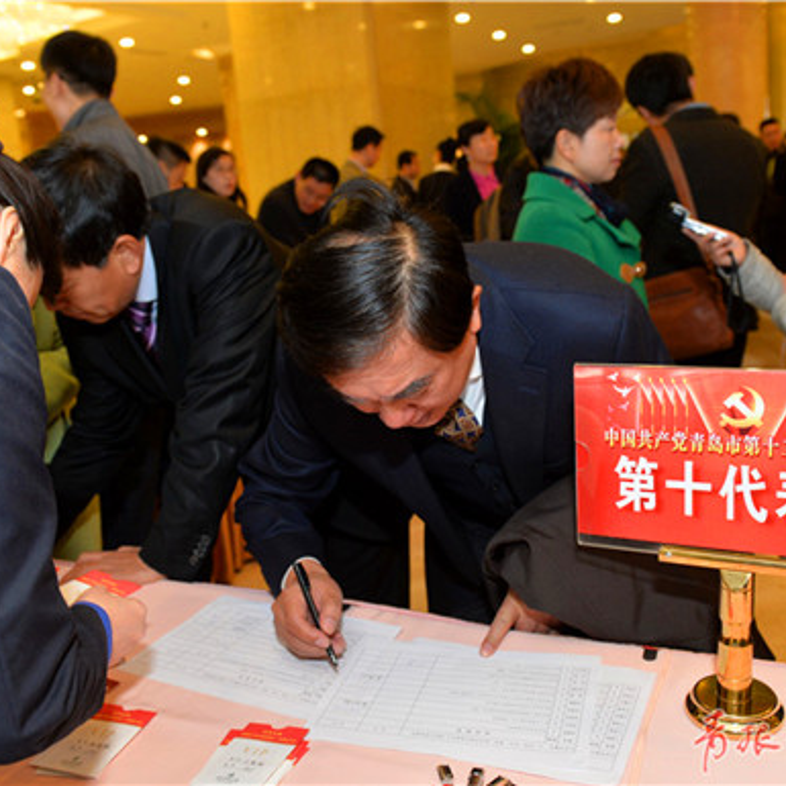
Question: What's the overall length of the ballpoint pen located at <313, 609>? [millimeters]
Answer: 145 mm.

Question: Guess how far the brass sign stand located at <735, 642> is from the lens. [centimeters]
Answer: 127.2 cm.

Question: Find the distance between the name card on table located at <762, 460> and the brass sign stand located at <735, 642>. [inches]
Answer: 8.2 in.

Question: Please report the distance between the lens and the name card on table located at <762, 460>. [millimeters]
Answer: 1187 mm.

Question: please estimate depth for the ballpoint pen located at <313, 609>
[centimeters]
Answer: 150.0 cm.

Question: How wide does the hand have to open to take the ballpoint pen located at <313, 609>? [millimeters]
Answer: 9 mm.

